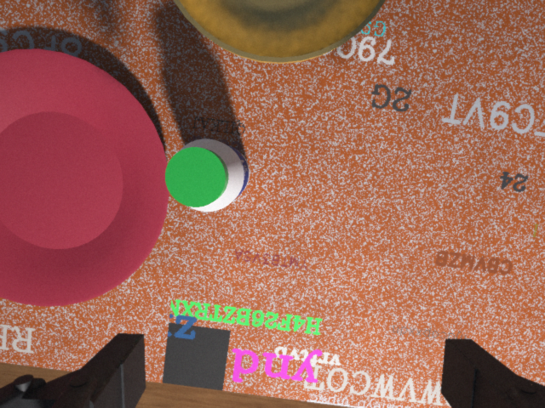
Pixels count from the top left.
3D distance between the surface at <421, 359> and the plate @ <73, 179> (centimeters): 31.4
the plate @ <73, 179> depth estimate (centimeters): 26.9
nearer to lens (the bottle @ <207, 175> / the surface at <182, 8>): bottle @ <207, 175>
